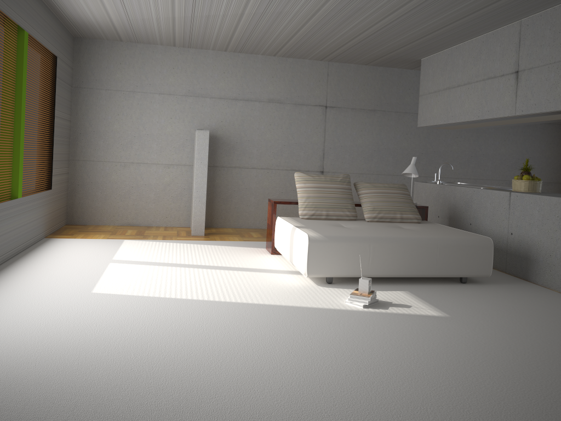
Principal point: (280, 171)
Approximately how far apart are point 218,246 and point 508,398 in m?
4.65

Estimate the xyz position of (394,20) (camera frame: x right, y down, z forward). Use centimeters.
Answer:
(147, -196, 625)

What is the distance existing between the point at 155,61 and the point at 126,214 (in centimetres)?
270

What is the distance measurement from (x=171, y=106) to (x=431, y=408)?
6.92 meters

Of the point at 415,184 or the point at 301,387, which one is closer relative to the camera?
the point at 301,387

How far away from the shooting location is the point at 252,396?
101 inches

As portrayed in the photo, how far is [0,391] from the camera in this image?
97.6 inches

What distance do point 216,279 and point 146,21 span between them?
4.00 metres

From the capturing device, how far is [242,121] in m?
8.72

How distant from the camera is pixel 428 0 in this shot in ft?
17.9

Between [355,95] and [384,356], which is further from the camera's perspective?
[355,95]

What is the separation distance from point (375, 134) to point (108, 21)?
5.06 meters

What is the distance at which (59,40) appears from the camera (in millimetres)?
7121

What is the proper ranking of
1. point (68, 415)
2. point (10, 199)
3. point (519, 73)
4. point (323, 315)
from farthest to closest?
point (519, 73)
point (10, 199)
point (323, 315)
point (68, 415)

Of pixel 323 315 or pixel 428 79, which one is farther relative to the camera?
pixel 428 79

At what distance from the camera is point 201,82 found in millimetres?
8543

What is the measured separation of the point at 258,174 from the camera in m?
8.80

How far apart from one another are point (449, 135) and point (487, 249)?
15.3ft

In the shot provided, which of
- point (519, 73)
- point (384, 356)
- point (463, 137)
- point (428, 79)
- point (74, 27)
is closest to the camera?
point (384, 356)

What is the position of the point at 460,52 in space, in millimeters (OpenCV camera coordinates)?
(2696, -1779, 7254)

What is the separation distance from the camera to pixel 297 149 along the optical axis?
29.3 feet

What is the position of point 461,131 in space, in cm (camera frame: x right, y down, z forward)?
(360, -80, 963)

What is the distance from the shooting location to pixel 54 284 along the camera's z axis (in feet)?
14.7
